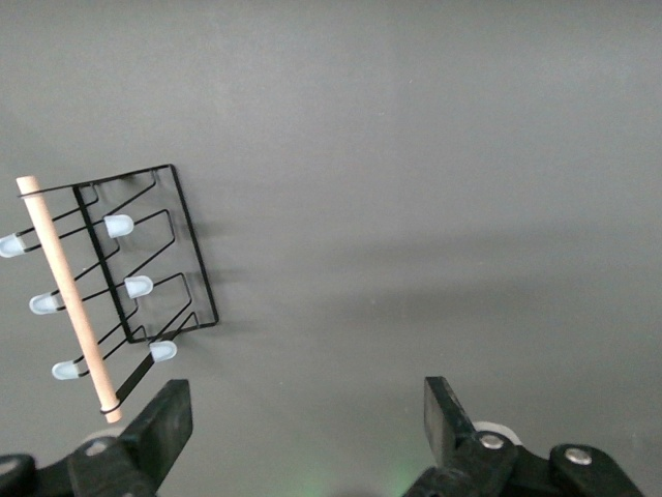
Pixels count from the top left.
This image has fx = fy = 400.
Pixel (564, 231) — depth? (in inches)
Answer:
Somewhere near 21.4 inches.
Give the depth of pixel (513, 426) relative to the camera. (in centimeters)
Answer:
61.7 centimeters.
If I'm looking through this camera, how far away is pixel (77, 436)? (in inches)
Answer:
Maybe 24.0 inches.
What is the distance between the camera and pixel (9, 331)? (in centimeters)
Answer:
The depth is 56.8 centimeters.
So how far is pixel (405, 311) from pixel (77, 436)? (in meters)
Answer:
Somewhere around 0.537 meters.
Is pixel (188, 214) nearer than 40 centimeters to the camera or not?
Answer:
No
